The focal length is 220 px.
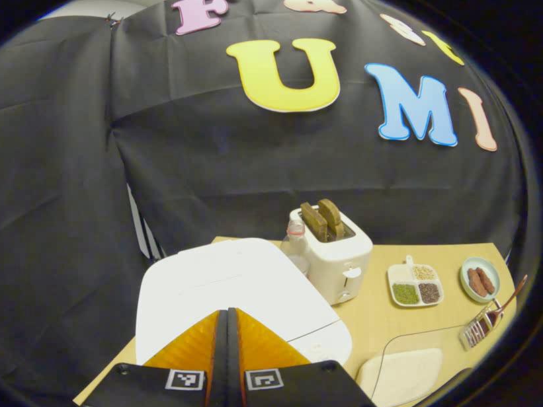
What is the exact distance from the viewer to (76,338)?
366mm

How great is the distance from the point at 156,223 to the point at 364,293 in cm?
91.0

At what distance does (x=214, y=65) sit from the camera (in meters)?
0.564

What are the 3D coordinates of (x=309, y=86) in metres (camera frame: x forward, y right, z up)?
(0.573, 0.141, 0.422)

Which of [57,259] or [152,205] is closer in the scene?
[57,259]

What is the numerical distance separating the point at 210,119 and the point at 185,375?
2.443ft

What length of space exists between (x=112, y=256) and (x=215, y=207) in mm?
495

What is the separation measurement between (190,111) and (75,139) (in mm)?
456

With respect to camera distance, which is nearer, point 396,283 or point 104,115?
point 396,283

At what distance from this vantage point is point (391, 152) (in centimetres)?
62.9

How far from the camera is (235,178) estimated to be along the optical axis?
0.743 meters

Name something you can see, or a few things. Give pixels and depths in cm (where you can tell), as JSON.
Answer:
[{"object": "wooden spoon", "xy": [507, 302]}, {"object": "chopstick holder", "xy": [477, 328]}, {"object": "small bottle", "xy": [296, 239], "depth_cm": 42.7}, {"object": "white rice cooker", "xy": [226, 289]}, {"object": "white toaster", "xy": [335, 256], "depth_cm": 38.6}, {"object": "wooden table", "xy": [378, 315], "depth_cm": 38.5}]

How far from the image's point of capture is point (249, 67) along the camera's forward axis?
21.95 inches

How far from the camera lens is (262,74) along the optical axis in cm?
56.5

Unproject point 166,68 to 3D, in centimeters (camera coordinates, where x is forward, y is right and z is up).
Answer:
(57.0, -35.0, 59.9)

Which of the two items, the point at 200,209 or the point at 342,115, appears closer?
the point at 342,115

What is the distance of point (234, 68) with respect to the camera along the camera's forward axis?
565 millimetres

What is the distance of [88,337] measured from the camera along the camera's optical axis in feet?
1.396
